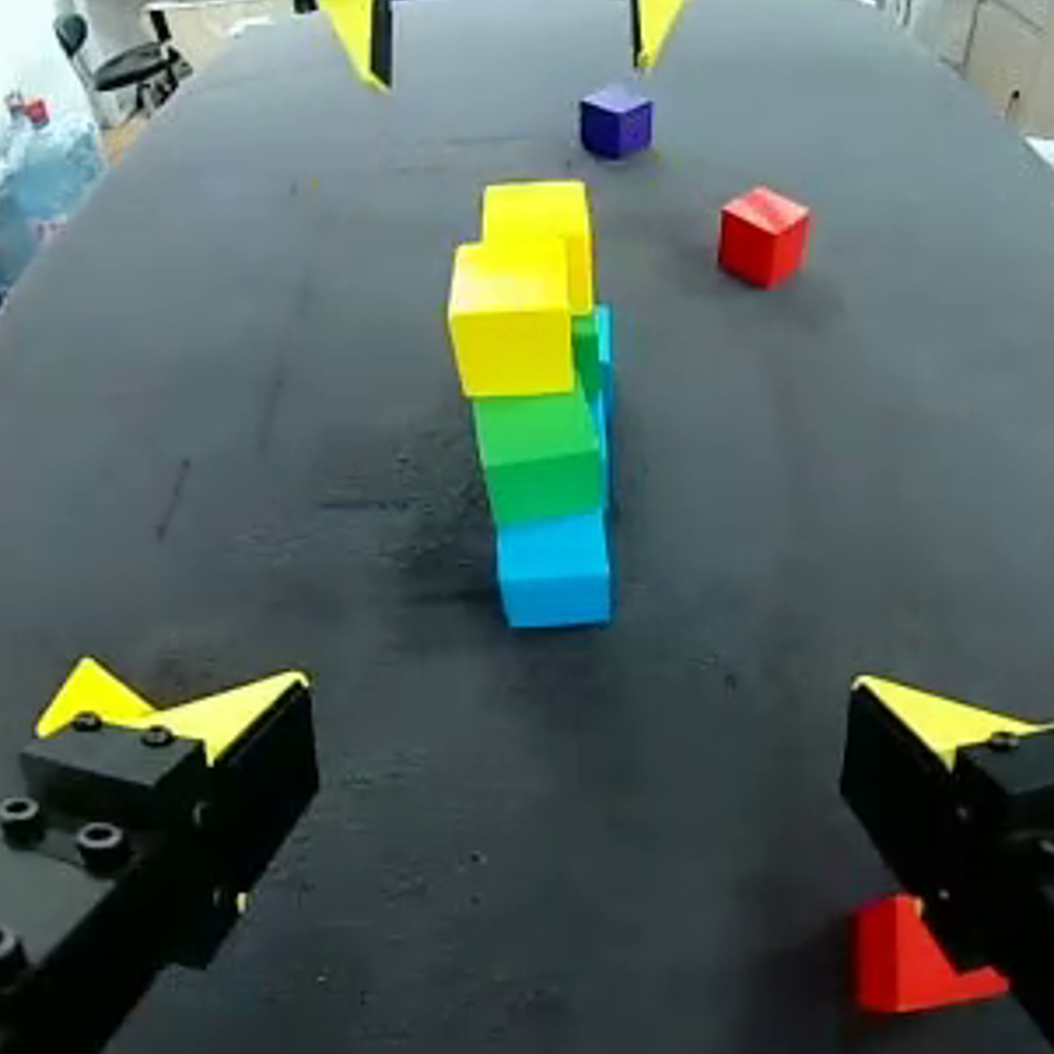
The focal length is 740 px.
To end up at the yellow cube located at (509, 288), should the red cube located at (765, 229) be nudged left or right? left
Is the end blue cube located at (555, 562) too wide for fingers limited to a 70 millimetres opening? No
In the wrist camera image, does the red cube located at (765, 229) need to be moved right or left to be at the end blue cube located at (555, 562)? left
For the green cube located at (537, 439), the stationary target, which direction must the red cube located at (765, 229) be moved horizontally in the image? left
